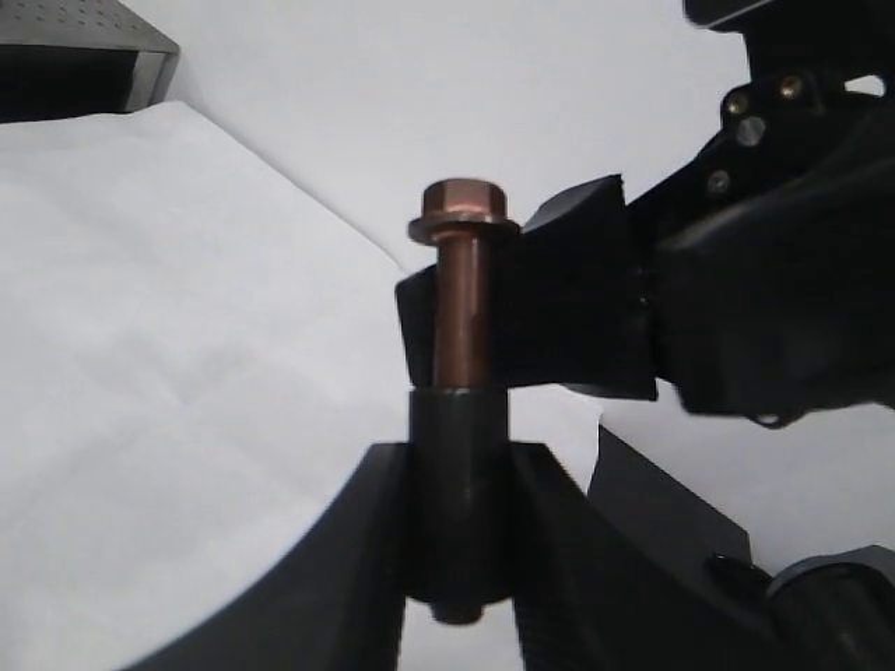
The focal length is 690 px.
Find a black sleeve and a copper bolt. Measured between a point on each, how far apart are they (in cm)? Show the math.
Black sleeve: pixel (460, 489), depth ≈ 10.5 cm
Copper bolt: pixel (460, 294), depth ≈ 11.8 cm
Gap across the image ≈ 3.0 cm
Depth gap = 11.8 - 10.5 = 1.3 cm
Distance = sqrt(gap across the image^2 + depth gap^2) = sqrt(3.0^2 + 1.3^2) = 3.3 cm
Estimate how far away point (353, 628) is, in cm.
6.5
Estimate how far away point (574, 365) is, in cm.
16.8
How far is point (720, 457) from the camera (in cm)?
68.7
